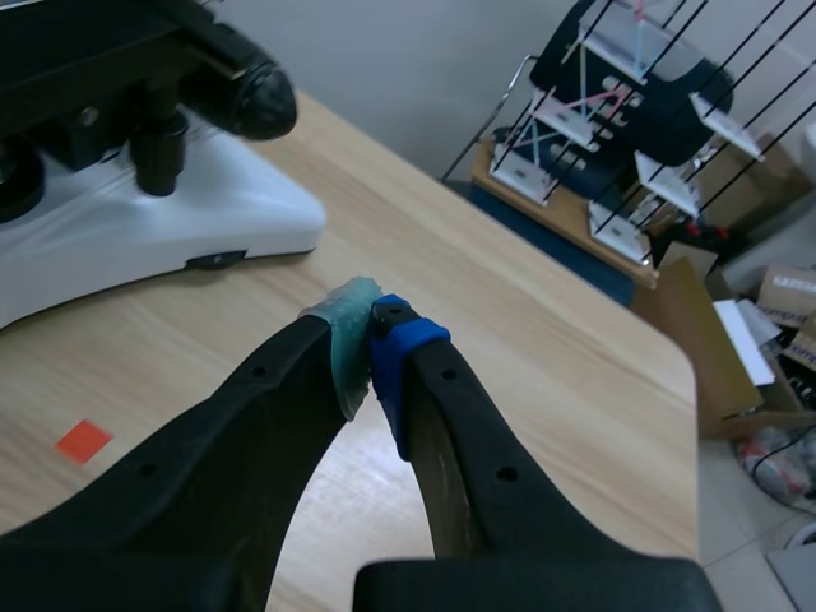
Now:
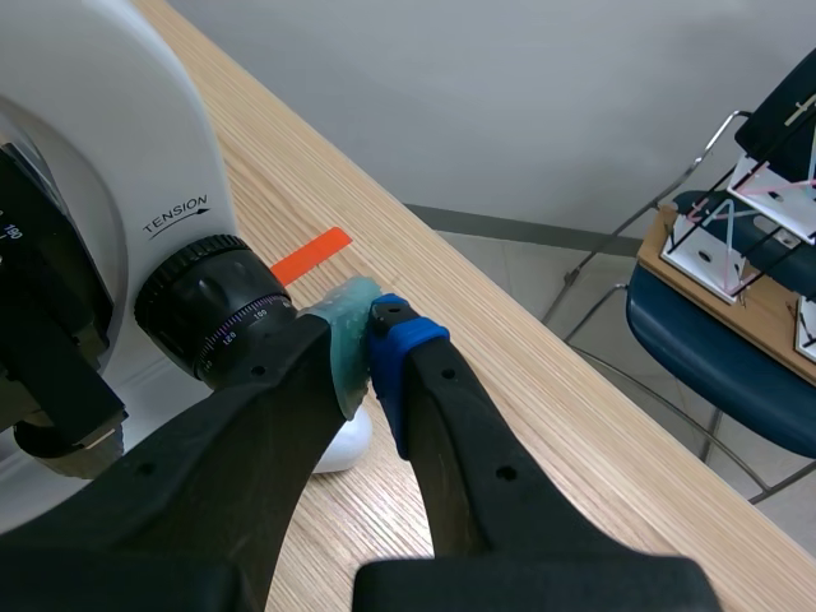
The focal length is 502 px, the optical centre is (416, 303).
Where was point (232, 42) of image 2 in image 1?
out of view
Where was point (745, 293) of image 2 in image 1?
[551, 198]
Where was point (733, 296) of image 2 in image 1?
[544, 200]
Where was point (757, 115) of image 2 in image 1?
[543, 58]
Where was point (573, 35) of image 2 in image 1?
out of view
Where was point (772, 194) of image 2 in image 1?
[559, 116]
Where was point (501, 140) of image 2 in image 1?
[341, 90]
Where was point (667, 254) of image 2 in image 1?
[493, 172]
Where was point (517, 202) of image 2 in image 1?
hidden
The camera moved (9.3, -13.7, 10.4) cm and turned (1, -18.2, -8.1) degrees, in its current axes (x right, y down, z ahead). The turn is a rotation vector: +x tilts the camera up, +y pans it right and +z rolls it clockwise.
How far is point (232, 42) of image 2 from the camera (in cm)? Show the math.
Match in image 1: out of view, so can't triangulate
Depth ≈ 90.9 cm
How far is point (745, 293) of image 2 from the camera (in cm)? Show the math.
Match in image 1: (551, 198)
Lens distortion: small
Without the rotation = (551, 198) rotated by (-1, 18.2, 8.1) degrees = (760, 227)
Parallax in y = 227 - 293 = -66 px
Pixels from centre = 227 - 303 = -76 px
Depth = (focal length · move down - pixels from centre · move ahead) / parallax = (502 · (-13.7) - (-76) · 10.4) / (-66) = (-6877.4 - (-790.4)) / (-66) = -6087 / (-66) = 92.2 cm
